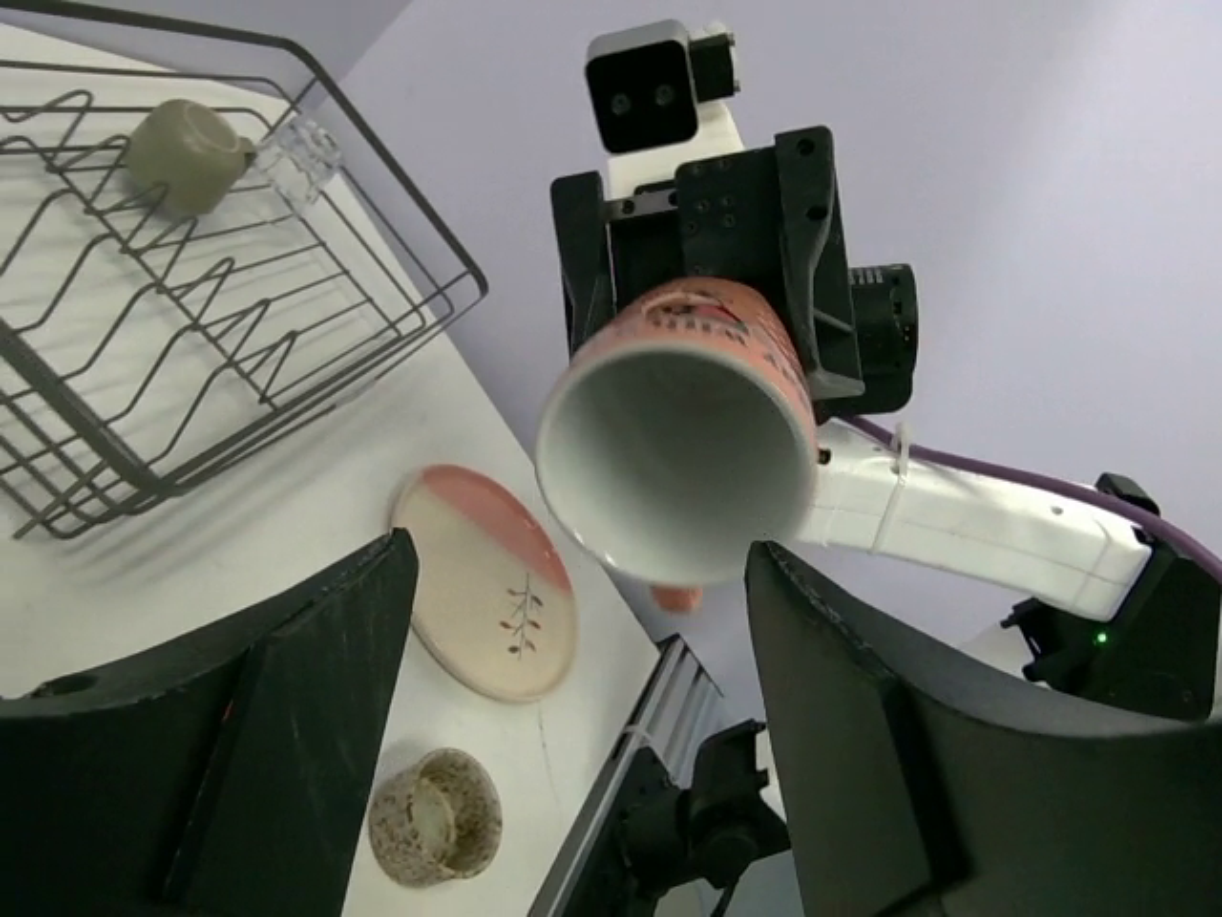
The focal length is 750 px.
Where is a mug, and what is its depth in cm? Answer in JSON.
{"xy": [184, 153], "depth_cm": 49.3}
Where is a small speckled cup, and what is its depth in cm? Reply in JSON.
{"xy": [434, 816], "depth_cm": 45.8}
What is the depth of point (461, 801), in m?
0.464
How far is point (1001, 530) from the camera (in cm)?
38.1
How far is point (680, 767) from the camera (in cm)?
71.6
